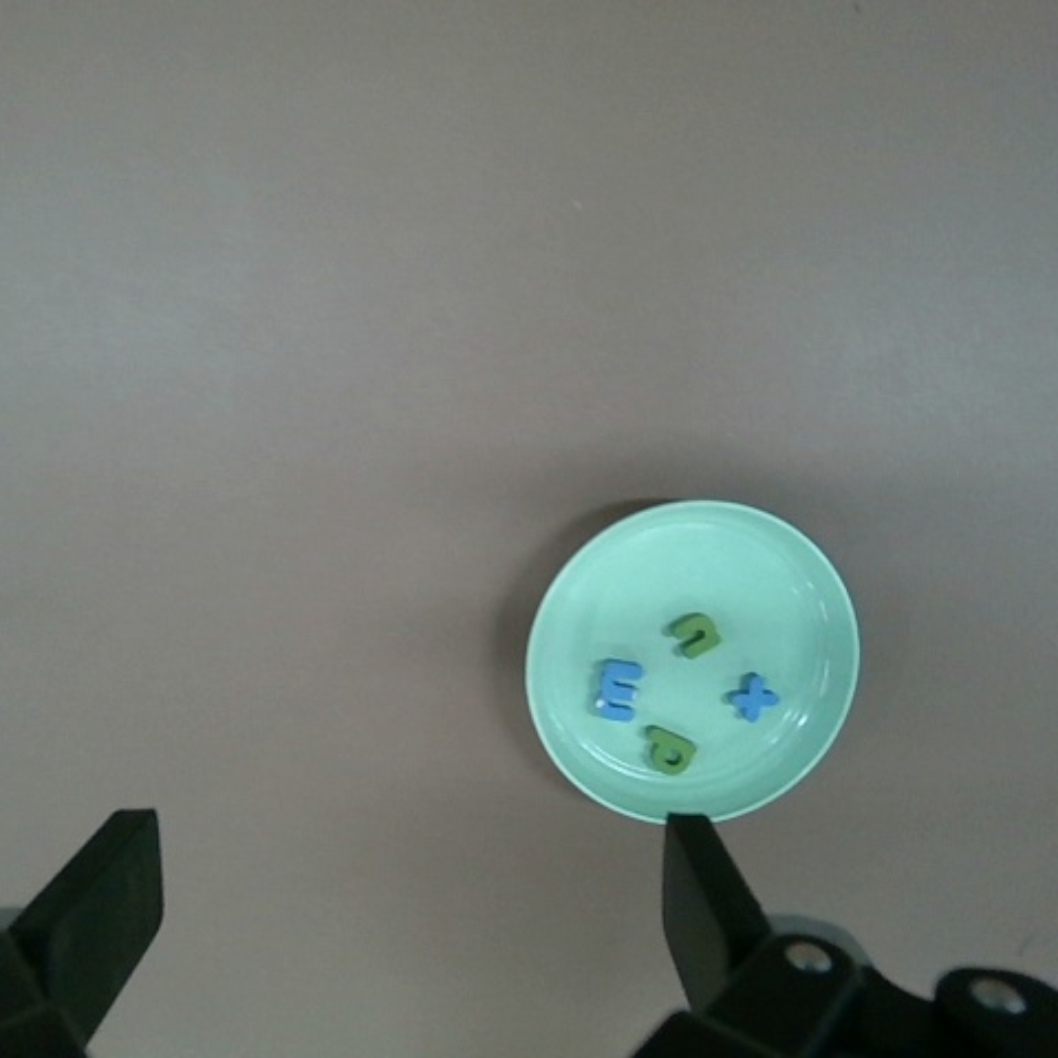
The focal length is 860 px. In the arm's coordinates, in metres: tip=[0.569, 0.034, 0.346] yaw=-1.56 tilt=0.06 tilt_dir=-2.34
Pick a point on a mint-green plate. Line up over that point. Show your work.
Mint-green plate: at (730, 563)
Where the gripper would land: (425, 567)
Error right in the image ≈ 0.185 m
Error up in the image ≈ -0.002 m
Image right, in the arm's axes = (cos(yaw), sin(yaw)) = (cos(-1.56), sin(-1.56)) = (0.011, -1.000)
Image up, in the arm's axes = (-sin(yaw), cos(yaw)) = (1.000, 0.011)
Move = error right · image right + error up · image up = 0.185 · (0.011, -1.000) + (-0.002) · (1.000, 0.011) = (0.000, -0.185) m
New position = tip + move = (0.569, 0.034) + (0.000, -0.185) = (0.569, -0.151) m
Length of the move = √(0.000² + (-0.185)²) = 0.185 m
Lined up already (within 0.02 m)? 0.185 ≥ 0.02, so no
